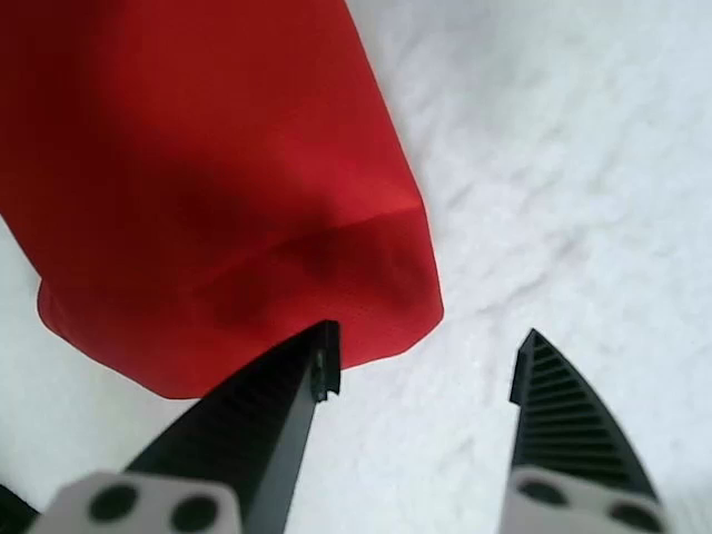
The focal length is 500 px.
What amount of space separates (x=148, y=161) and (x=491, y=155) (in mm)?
104

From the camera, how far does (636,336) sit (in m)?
0.179

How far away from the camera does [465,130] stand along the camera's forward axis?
149 millimetres

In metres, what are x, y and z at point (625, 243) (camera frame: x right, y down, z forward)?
(0.084, -0.008, 0.163)

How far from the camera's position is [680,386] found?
0.620 ft

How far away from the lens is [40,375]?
0.643ft

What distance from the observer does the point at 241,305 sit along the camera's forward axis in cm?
17.2

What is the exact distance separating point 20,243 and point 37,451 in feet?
0.337

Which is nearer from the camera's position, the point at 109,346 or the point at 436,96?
the point at 436,96

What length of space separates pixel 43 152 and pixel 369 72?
0.102m

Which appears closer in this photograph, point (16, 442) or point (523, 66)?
point (523, 66)

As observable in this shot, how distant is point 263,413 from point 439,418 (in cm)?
11.9

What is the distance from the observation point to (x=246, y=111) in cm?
14.4

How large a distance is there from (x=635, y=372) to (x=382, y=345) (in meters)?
0.095

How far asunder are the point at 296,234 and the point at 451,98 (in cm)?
6.2

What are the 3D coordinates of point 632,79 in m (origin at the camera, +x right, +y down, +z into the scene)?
(0.074, -0.052, 0.140)

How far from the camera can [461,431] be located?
0.203 metres

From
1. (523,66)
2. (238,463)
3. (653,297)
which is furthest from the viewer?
(653,297)

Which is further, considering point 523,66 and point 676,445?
point 676,445

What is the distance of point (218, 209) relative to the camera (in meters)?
0.159

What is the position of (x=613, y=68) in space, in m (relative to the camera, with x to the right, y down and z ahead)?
(0.068, -0.055, 0.139)

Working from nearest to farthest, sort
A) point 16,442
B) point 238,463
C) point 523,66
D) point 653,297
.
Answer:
1. point 238,463
2. point 523,66
3. point 653,297
4. point 16,442

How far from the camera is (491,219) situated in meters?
0.161
